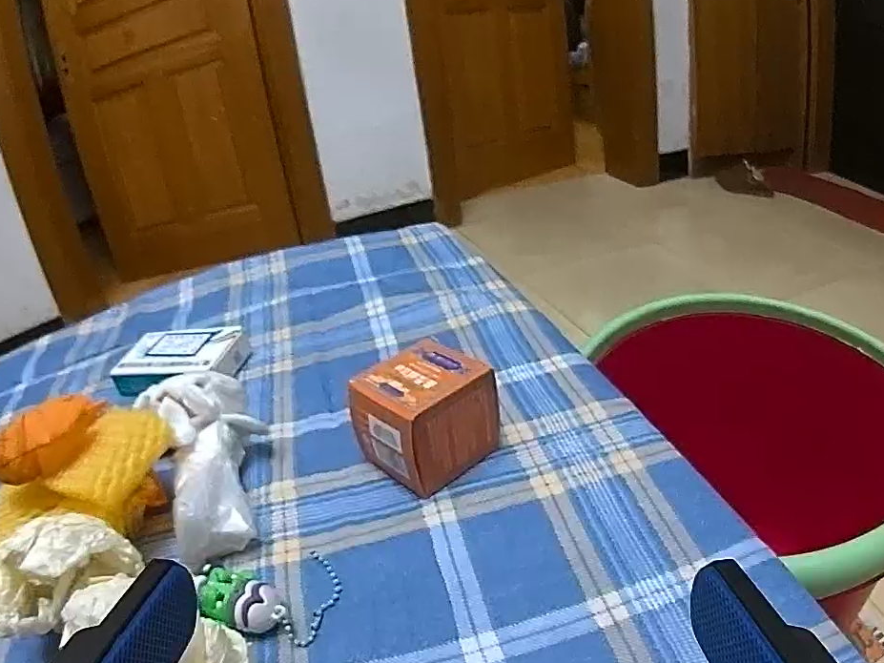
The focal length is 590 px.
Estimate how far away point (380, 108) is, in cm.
172.8
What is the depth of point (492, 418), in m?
0.262
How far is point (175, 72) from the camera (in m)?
1.657
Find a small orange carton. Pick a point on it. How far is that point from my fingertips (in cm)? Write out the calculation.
Where the fingertips would meet: at (453, 556), depth ≈ 12.9 cm
Small orange carton: at (426, 406), depth ≈ 23.2 cm
Ahead = object depth - fingertip depth = 23.2 - 12.9 = 10.3 cm
Right of the fingertips ≈ -1.0 cm
Down from the fingertips ≈ -3.2 cm
Total distance = √(ahead² + right² + down²) = √(10.3² + (-1.0)² + (-3.2)²) = 10.8 cm
